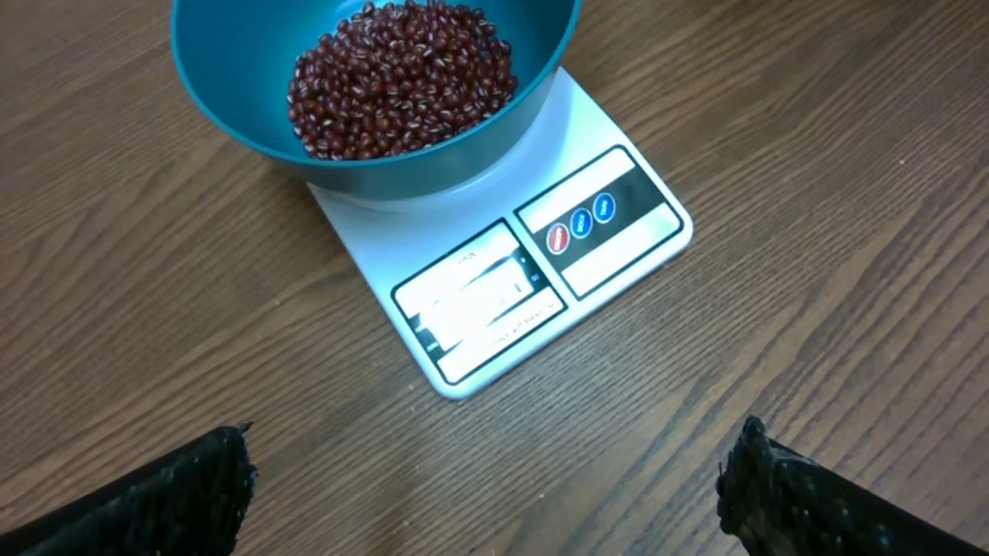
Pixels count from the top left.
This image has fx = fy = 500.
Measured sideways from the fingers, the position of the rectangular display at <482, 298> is 0.6 centimetres to the left.
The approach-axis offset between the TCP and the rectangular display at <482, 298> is 14.4 centimetres.
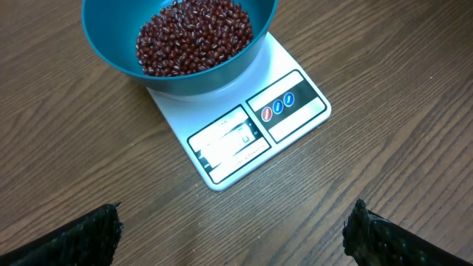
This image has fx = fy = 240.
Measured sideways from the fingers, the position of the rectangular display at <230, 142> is 0.6 centimetres to the left.
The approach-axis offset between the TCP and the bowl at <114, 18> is 18.9 centimetres.
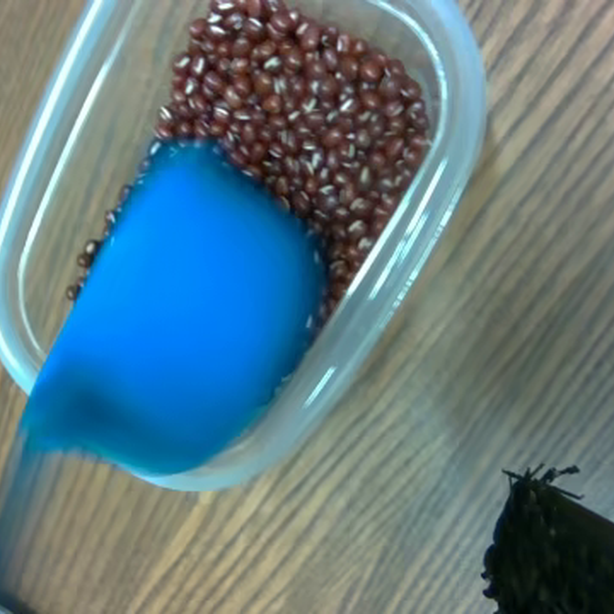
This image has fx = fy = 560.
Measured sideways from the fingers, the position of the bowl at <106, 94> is 4.1 centimetres to the left.
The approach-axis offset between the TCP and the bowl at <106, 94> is 11.3 centimetres.
